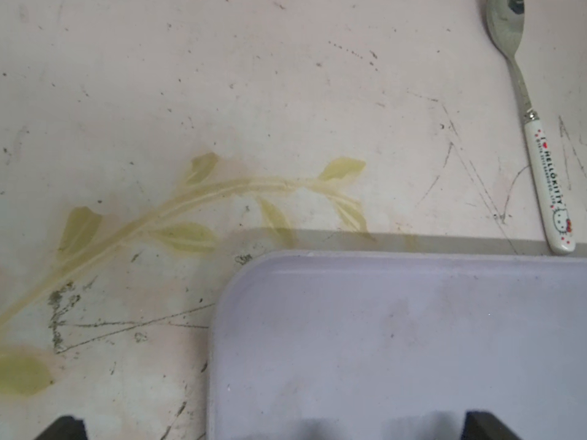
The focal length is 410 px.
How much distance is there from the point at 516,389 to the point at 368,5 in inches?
8.86

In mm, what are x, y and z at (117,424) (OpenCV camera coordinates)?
(-69, 74, 161)

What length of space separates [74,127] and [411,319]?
0.604 ft

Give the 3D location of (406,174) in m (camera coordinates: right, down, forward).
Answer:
(0.063, -0.024, 0.237)

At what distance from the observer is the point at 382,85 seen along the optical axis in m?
0.240

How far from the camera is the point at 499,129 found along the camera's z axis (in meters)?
0.274

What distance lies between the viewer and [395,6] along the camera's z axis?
9.95 inches

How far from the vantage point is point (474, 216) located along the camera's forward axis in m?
0.253

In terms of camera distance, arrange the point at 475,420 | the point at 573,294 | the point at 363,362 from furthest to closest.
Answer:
the point at 573,294 > the point at 363,362 > the point at 475,420

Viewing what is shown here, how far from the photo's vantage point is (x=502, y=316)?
0.813ft

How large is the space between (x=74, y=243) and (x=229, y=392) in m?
0.087

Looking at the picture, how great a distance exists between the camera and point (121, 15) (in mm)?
185

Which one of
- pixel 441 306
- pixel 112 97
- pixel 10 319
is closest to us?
pixel 10 319

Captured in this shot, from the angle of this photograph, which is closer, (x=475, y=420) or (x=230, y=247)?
(x=475, y=420)

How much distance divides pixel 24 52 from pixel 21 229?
0.070 meters

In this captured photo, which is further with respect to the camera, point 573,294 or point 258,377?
point 573,294

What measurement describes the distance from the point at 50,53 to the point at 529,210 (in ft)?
0.926

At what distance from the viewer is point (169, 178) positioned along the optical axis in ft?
0.600

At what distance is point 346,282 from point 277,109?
0.089 meters

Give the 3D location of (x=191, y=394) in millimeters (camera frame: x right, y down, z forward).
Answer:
(-43, 68, 173)

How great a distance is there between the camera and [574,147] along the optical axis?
30.1cm

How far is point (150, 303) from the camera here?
0.172 metres

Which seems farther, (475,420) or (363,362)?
(363,362)
